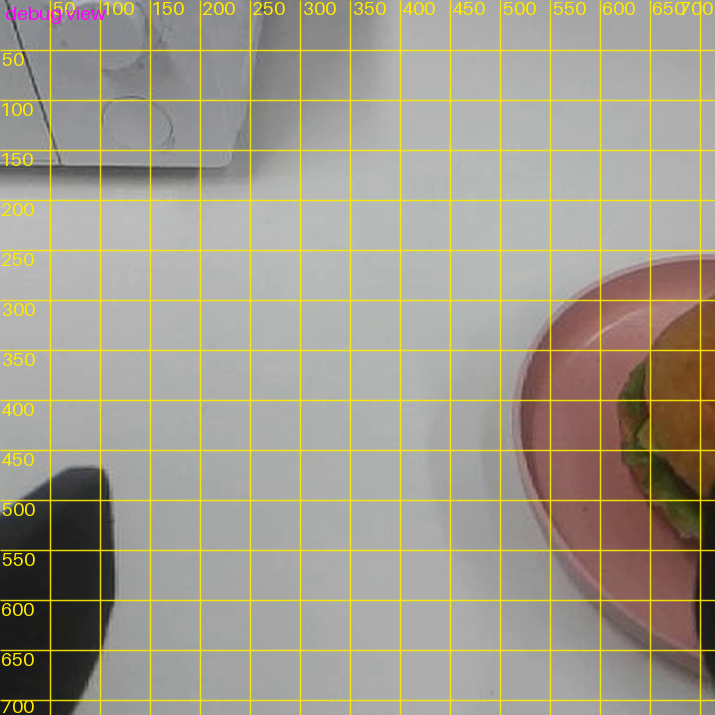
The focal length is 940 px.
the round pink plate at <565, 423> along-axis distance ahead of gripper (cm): 26.4
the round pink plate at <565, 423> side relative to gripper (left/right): right
